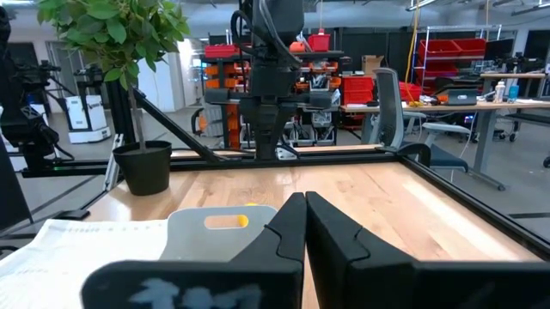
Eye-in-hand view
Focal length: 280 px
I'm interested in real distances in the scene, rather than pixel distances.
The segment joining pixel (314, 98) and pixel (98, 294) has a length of 40.8 cm.
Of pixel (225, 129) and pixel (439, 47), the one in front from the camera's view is pixel (225, 129).
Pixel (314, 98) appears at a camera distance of 42.1 cm.
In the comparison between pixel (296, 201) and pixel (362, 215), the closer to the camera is pixel (296, 201).
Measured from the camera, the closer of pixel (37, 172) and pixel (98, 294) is pixel (98, 294).
